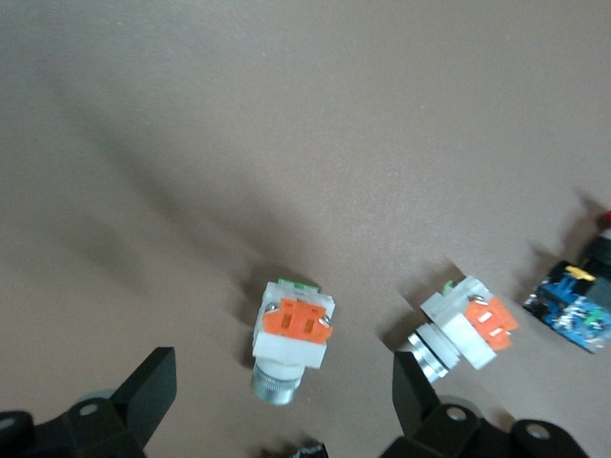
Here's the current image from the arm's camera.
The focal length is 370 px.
| TCP correction for the white-and-silver button located at column 290, row 334 | 0 cm to the right, then 1 cm up. |
| fingertips to the white-and-silver button located at column 290, row 334 along approach axis | 2 cm. |
